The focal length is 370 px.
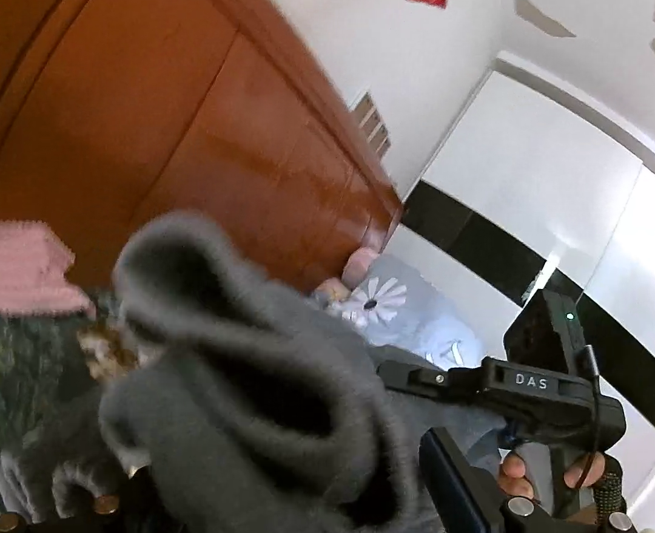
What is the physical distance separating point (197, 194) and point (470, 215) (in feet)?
5.176

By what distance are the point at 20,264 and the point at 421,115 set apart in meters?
1.647

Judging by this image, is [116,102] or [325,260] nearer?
[116,102]

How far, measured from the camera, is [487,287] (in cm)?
176.7

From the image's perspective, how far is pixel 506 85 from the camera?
6.239ft

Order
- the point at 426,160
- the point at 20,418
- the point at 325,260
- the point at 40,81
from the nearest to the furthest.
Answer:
the point at 20,418 → the point at 40,81 → the point at 325,260 → the point at 426,160

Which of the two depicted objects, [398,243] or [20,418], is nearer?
[20,418]

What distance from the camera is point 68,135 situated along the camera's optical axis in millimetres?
374

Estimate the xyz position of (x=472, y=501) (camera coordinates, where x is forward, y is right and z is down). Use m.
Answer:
(0.071, 0.035, 0.054)

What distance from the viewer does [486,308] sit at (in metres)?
1.750

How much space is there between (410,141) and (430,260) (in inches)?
24.24

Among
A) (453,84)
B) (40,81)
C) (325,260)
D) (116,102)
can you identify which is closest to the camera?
(40,81)

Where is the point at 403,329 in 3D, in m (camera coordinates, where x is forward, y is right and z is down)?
(1.061, 0.220, 0.180)

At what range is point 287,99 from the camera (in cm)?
71.0

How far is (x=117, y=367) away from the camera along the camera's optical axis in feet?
1.285

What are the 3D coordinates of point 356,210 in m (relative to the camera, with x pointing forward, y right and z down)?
(1.254, 0.099, -0.188)

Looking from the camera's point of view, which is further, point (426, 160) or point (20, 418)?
point (426, 160)

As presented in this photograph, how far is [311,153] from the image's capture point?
34.16 inches

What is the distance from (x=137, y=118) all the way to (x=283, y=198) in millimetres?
435

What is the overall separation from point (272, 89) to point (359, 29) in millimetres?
534

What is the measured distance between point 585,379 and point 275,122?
27.03 inches

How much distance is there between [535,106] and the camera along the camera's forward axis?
5.979 ft

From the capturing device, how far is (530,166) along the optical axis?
1.783 m
